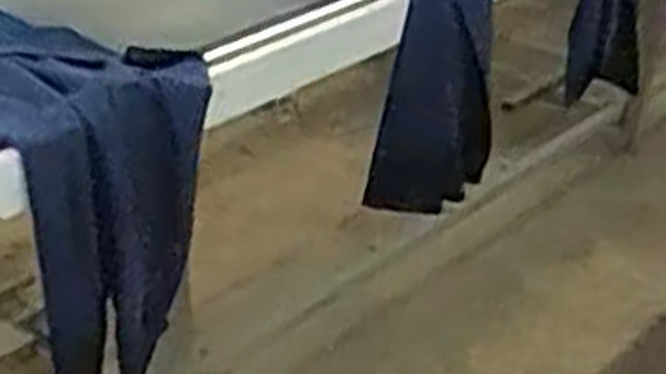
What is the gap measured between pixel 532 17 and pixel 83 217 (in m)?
1.66

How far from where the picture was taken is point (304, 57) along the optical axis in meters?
1.49

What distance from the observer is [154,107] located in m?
1.23

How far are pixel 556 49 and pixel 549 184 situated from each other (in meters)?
0.31

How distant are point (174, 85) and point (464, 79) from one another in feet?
1.47

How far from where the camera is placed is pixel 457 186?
1612mm

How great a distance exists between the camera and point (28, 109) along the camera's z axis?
48.57 inches

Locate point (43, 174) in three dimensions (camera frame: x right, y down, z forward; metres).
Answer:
(-0.302, -0.013, 1.222)

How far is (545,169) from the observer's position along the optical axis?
2717 millimetres

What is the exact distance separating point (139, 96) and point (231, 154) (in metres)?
1.43

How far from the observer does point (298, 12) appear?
1665 mm

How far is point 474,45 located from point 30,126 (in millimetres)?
592

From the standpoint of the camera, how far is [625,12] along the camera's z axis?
238.2 centimetres

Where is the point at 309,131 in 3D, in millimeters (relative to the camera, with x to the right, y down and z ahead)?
(-52, -122, 2577)

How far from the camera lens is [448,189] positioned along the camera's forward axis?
1636mm

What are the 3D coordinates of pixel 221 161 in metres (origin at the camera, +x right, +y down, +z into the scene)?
(-0.252, -0.057, 2.644)

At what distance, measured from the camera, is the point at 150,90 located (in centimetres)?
122.6

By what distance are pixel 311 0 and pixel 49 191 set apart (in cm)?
57.4
